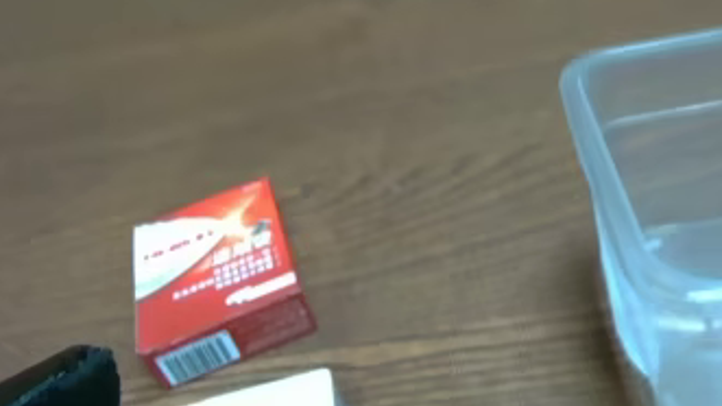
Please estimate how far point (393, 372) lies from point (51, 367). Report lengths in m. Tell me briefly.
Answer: As the crow flies, point (393, 372) to point (51, 367) is 0.23 metres.
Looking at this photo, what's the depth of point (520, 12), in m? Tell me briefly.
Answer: In camera coordinates, point (520, 12) has a depth of 0.52 metres.
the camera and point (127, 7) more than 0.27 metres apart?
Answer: Yes.
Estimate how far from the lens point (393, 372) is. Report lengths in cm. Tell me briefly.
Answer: The range from the camera to point (393, 372) is 31 centimetres.
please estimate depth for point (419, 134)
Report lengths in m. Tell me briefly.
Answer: The camera sees point (419, 134) at a depth of 0.43 metres.
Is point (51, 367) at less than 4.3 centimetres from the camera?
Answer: No.
